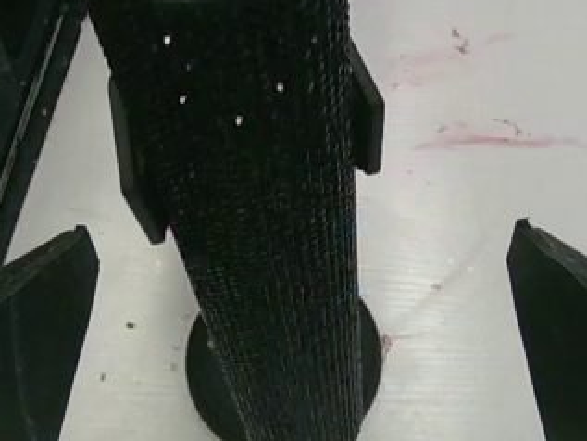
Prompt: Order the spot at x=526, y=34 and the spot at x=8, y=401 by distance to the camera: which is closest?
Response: the spot at x=8, y=401

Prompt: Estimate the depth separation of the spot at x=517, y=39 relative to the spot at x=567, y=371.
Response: 40.3 centimetres

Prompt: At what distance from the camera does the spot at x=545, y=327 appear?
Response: 12.6 centimetres

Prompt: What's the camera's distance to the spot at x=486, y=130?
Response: 48.4 centimetres

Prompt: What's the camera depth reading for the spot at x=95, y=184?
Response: 48.0 centimetres

